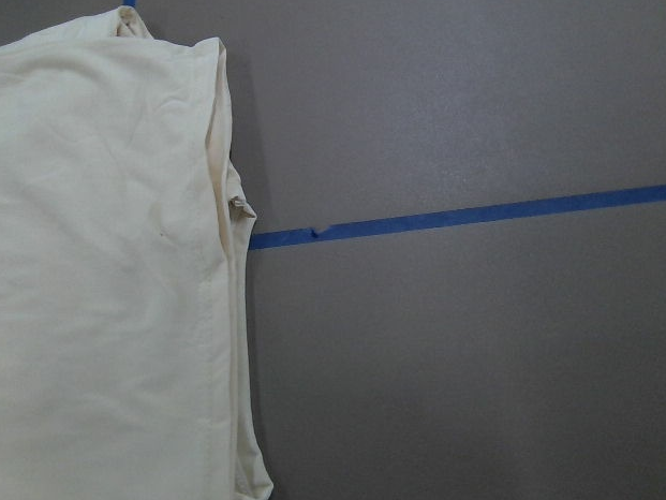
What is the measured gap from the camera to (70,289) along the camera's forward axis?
29.8 centimetres

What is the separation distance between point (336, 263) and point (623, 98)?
0.214 metres

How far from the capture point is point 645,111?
31.3cm

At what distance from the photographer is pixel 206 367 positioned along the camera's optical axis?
277mm

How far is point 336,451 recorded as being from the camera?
0.846 ft

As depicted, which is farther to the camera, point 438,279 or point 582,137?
point 582,137

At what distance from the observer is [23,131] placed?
34.0cm

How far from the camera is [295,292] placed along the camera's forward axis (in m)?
0.291

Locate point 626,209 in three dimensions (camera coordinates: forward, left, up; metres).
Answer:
(0.291, -0.173, 0.024)

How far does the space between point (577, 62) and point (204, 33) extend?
267mm

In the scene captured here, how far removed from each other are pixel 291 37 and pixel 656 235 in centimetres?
27.4

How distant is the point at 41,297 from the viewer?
0.975ft

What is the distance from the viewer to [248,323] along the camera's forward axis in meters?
0.286

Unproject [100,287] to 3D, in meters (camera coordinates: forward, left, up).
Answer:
(0.298, 0.140, -0.022)

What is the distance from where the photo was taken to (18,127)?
342 mm

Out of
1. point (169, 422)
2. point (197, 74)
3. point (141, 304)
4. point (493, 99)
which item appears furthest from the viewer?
point (197, 74)

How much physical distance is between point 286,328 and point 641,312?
19.5 cm

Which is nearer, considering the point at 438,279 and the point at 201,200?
the point at 438,279

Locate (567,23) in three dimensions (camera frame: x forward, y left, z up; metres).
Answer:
(0.344, -0.163, 0.158)

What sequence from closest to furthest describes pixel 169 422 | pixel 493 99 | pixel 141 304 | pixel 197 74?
pixel 169 422, pixel 141 304, pixel 493 99, pixel 197 74

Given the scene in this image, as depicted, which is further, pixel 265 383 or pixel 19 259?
pixel 19 259

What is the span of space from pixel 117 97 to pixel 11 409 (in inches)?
8.27

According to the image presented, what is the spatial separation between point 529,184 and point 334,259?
0.128 meters
